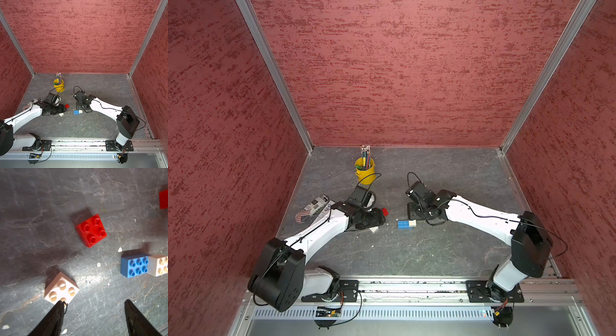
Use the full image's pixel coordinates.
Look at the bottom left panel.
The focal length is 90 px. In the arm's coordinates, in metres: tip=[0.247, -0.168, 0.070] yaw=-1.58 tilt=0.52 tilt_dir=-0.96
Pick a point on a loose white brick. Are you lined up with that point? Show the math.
Loose white brick: pixel (61, 288)
Where the gripper would land: (77, 279)
Error right in the picture ≈ -0.027 m
Error up in the picture ≈ 0.004 m
Picture right, in the arm's axes = (cos(yaw), sin(yaw)) = (cos(-1.58), sin(-1.58)) = (-0.009, -1.000)
Picture up, in the arm's axes = (-sin(yaw), cos(yaw)) = (1.000, -0.009)
Move = error right × picture right + error up × picture up = -0.027 × (-0.009, -1.000) + 0.004 × (1.000, -0.009) = (0.004, 0.027) m
Target = tip + move = (0.247, -0.168) + (0.004, 0.027) = (0.251, -0.141) m
Distance to move = √(0.004² + 0.027²) = 0.027 m
Lined up (within 0.02 m)? 0.027 ≥ 0.02, so no
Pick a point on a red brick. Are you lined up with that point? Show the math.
Red brick: pixel (91, 230)
Where the gripper would land: (77, 279)
Error right in the picture ≈ 0.014 m
Error up in the picture ≈ 0.070 m
Picture right, in the arm's axes = (cos(yaw), sin(yaw)) = (cos(-1.58), sin(-1.58)) = (-0.009, -1.000)
Picture up, in the arm's axes = (-sin(yaw), cos(yaw)) = (1.000, -0.009)
Move = error right × picture right + error up × picture up = 0.014 × (-0.009, -1.000) + 0.070 × (1.000, -0.009) = (0.070, -0.015) m
Target = tip + move = (0.247, -0.168) + (0.070, -0.015) = (0.317, -0.183) m
Distance to move = √(0.070² + (-0.015)²) = 0.072 m
Lined up (within 0.02 m)? 0.072 ≥ 0.02, so no
